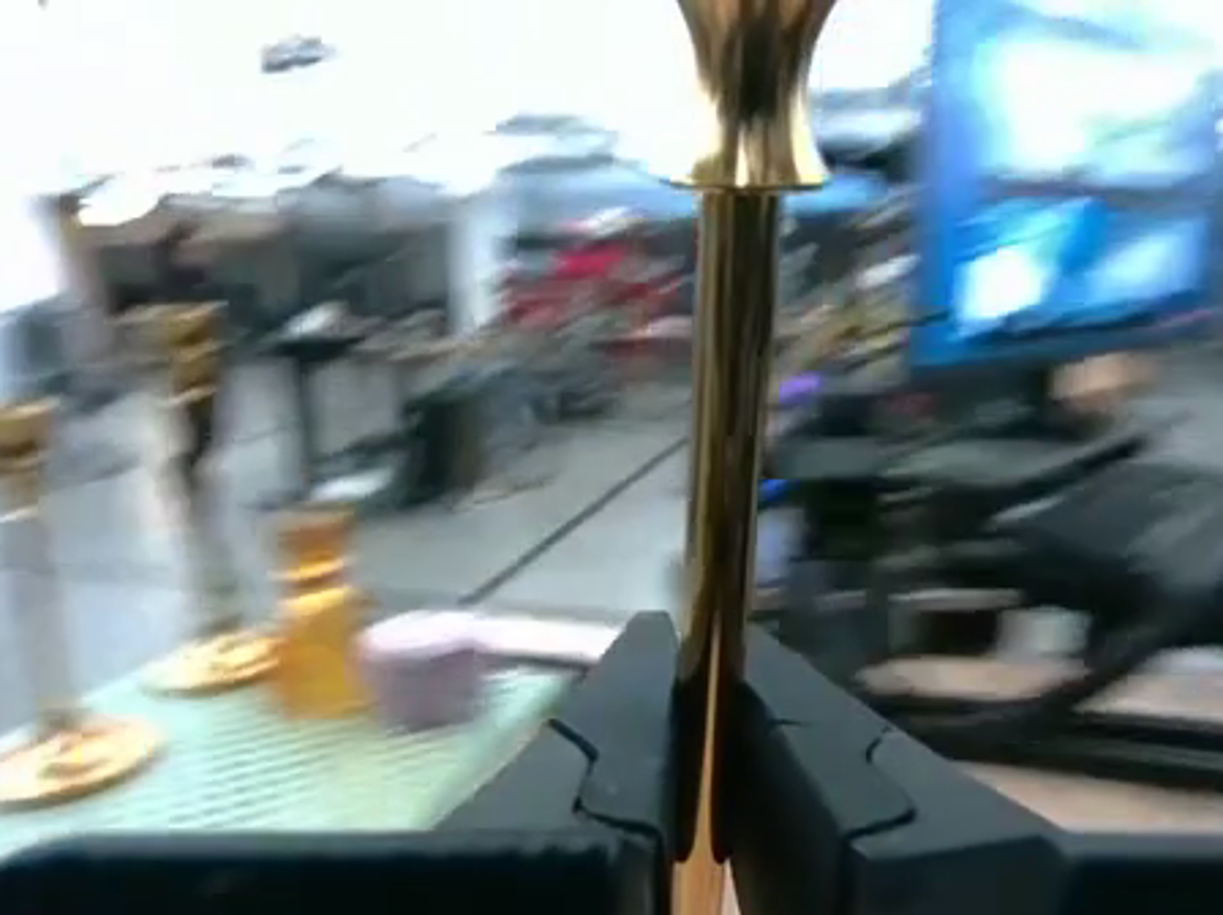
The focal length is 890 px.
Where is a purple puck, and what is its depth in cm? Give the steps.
Position in the image: (420, 649)
Endpoints: (414, 613), (433, 726)
Span in the image = √((433 - 414)² + (726 - 613)²) = 115 px
Real span ≈ 5.3 cm
Distance = focal length · real span / span in the image = 890 · 5.3 / 115 = 41.0 cm
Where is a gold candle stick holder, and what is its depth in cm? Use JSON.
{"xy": [88, 750], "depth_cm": 38.1}
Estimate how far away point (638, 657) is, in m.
0.091
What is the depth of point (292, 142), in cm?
391.9
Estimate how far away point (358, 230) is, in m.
3.886
